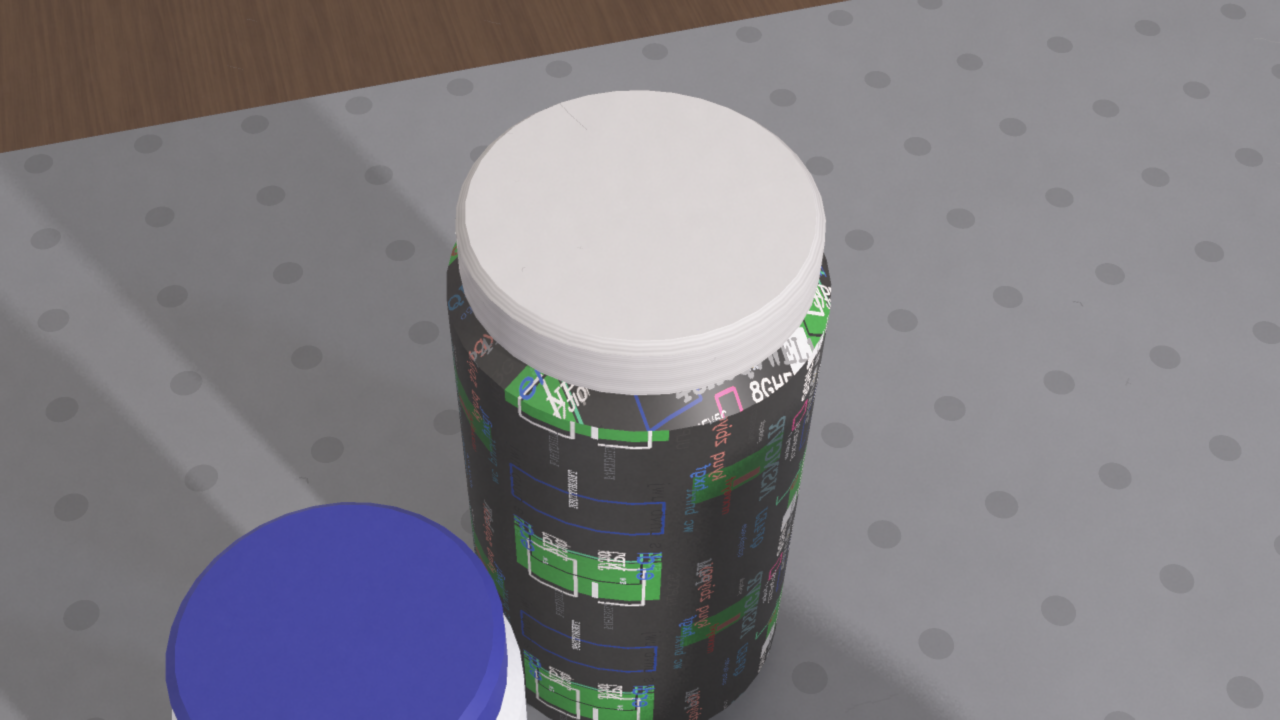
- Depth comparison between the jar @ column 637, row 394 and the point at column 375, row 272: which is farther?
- The point at column 375, row 272
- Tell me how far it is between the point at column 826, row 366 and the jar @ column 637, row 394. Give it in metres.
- Approximately 0.193 metres
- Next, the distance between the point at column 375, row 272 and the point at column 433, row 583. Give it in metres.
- Approximately 0.224 metres
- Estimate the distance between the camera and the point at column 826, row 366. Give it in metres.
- Approximately 0.475 metres
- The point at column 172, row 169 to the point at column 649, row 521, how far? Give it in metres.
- Approximately 0.274 metres
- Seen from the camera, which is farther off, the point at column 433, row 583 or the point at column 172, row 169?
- The point at column 172, row 169
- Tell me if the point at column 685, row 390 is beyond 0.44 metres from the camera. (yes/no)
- No
